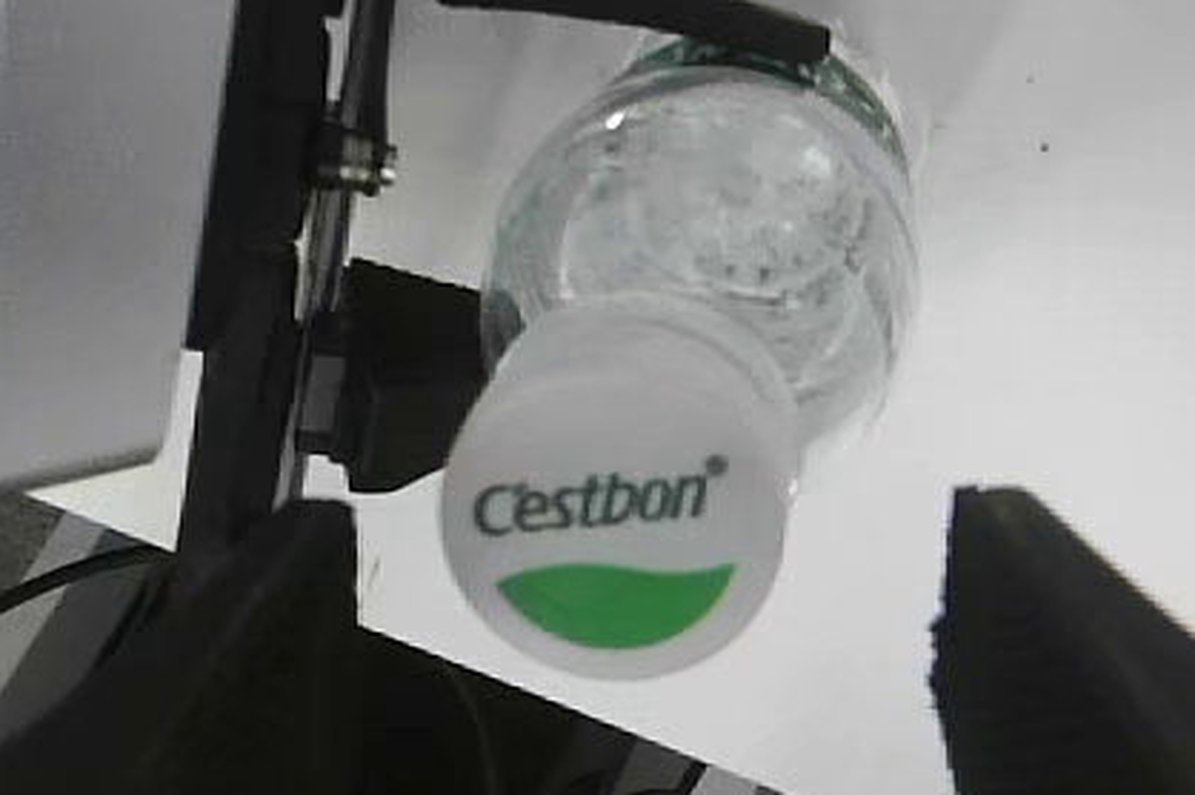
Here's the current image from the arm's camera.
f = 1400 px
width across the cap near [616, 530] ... 3 cm
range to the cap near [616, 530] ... 12 cm
